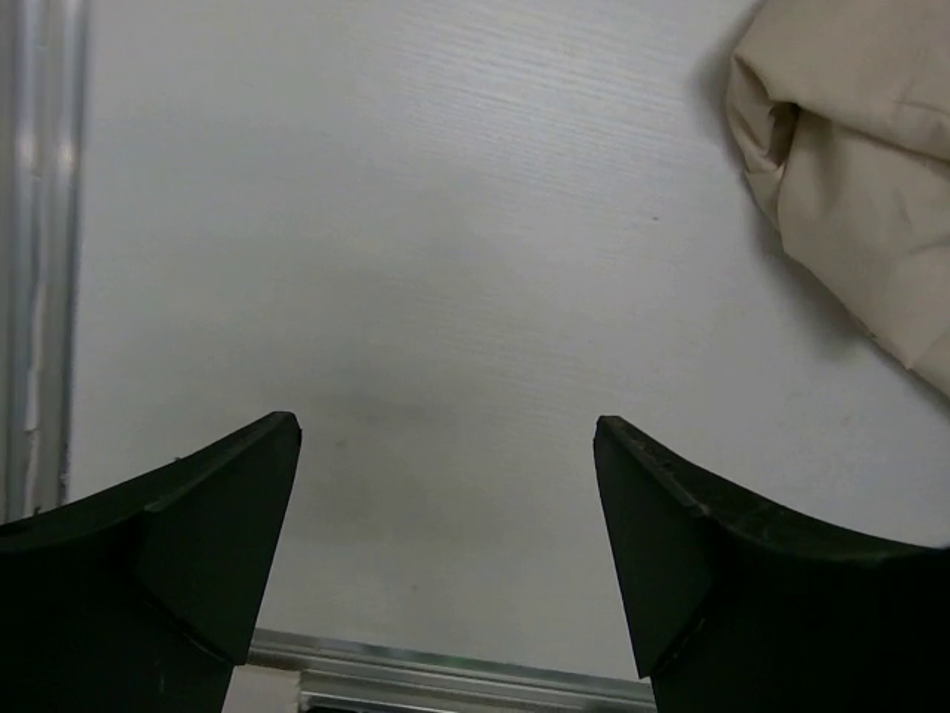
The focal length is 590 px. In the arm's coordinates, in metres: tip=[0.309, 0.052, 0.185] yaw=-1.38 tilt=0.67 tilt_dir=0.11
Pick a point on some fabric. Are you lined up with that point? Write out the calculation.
Fabric: at (839, 82)
Going straight down, the gripper lands at: (436, 322)
Offset right in the picture ≈ 0.182 m
Offset up in the picture ≈ 0.116 m
Picture right, in the arm's axes = (cos(yaw), sin(yaw)) = (cos(-1.38), sin(-1.38)) = (0.190, -0.982)
Picture up, in the arm's axes = (-sin(yaw), cos(yaw)) = (0.982, 0.190)
Move = offset right × picture right + offset up × picture up = 0.182 × (0.190, -0.982) + 0.116 × (0.982, 0.190) = (0.148, -0.157) m
Goal = tip + move = (0.309, 0.052) + (0.148, -0.157) = (0.457, -0.105) m
Distance to move = √(0.148² + (-0.157)²) = 0.216 m
Lined up (within 0.02 m)? 0.216 ≥ 0.02, so no
